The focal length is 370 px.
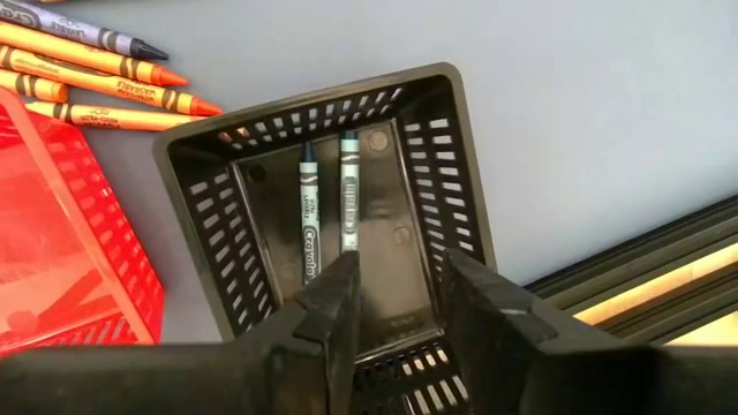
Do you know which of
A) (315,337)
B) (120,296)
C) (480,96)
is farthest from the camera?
(480,96)

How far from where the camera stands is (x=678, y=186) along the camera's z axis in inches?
9.39

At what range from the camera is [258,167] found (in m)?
0.18

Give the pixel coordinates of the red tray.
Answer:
(69, 231)

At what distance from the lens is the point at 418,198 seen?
7.68 inches

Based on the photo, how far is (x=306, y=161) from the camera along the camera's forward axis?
0.584 feet

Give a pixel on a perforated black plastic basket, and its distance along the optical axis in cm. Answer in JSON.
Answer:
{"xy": [445, 173], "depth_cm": 16.5}

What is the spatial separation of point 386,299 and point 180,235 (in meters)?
0.11

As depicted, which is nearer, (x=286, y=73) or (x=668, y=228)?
(x=286, y=73)

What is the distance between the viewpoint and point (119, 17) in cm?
15.4

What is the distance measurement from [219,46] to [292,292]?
0.12 meters

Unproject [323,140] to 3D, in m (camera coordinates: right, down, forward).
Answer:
(-0.022, -0.032, 0.184)

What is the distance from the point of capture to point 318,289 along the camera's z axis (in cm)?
7.7

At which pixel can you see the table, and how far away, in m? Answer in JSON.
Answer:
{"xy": [577, 104], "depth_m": 0.209}

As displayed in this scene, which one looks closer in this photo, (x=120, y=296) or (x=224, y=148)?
(x=120, y=296)

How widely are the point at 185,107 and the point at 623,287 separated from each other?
266mm

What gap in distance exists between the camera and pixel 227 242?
15.4 cm

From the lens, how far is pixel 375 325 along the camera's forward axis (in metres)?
0.21

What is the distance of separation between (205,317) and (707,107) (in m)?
0.32

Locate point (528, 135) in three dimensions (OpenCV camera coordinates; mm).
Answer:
(89, -39, 207)
